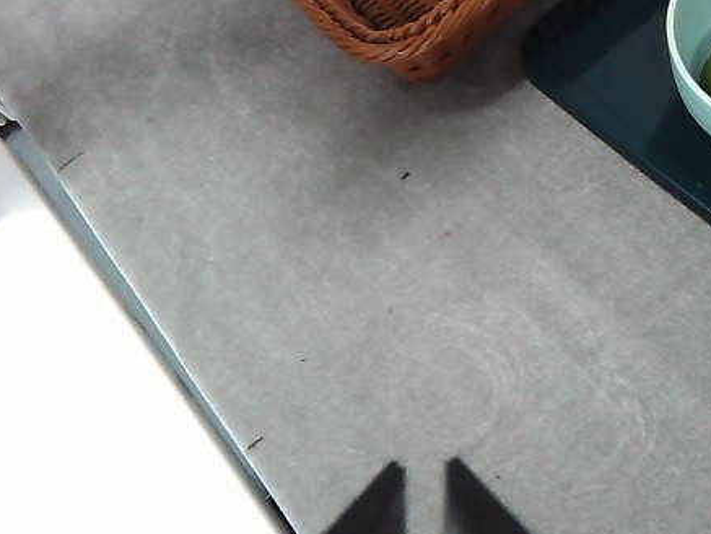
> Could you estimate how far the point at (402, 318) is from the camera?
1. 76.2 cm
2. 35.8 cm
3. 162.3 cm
2. 35.8 cm
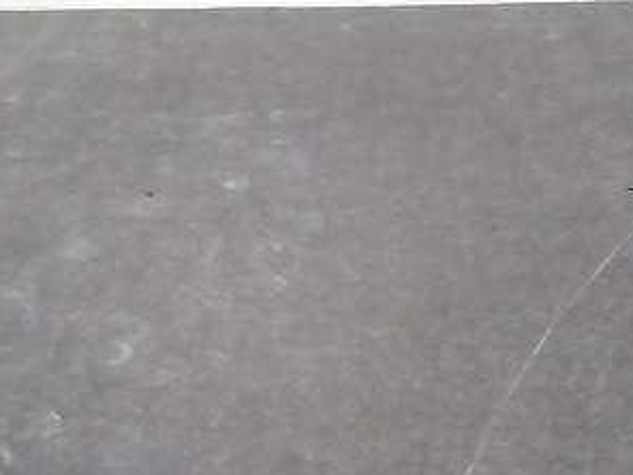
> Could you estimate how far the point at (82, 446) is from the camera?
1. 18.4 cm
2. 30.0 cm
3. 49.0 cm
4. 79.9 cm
2. 30.0 cm
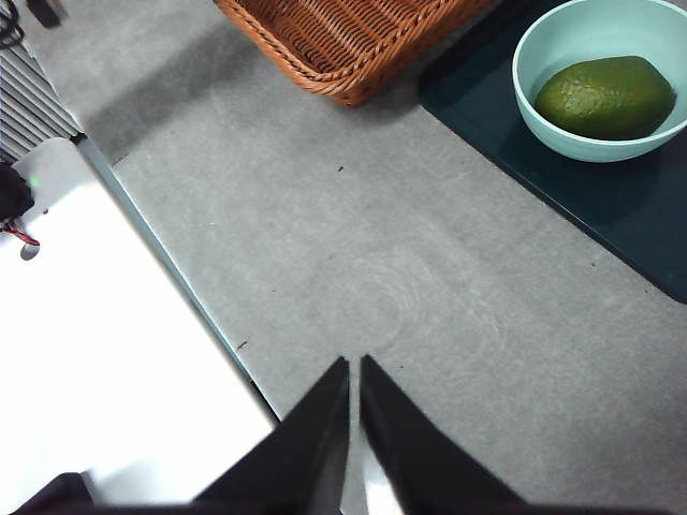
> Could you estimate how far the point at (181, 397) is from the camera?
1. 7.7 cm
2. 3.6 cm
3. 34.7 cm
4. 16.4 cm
3. 34.7 cm
